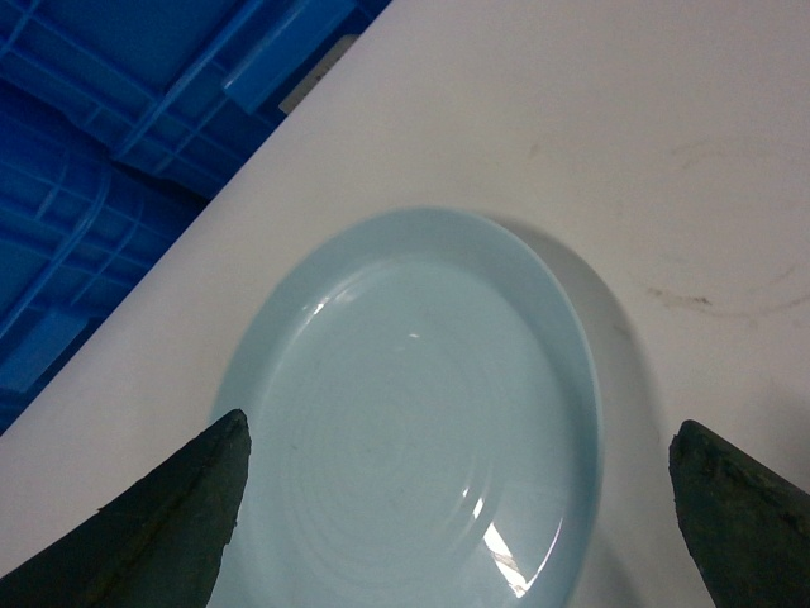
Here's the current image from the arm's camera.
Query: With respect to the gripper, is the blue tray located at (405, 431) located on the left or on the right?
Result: Left
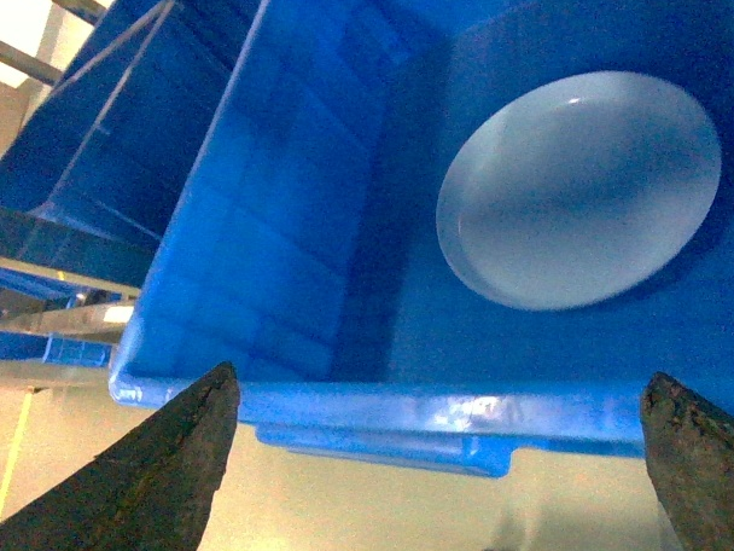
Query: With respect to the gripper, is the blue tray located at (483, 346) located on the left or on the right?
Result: Right
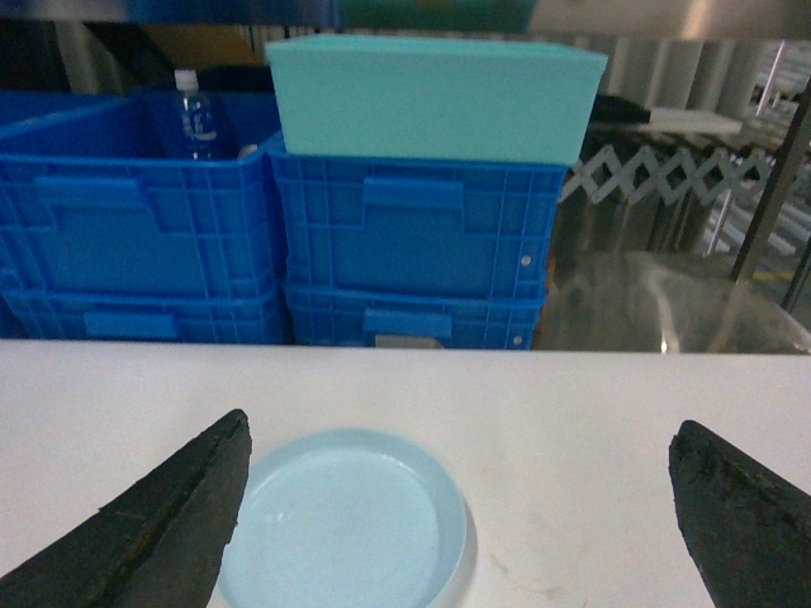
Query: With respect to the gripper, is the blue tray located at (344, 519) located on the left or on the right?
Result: Left
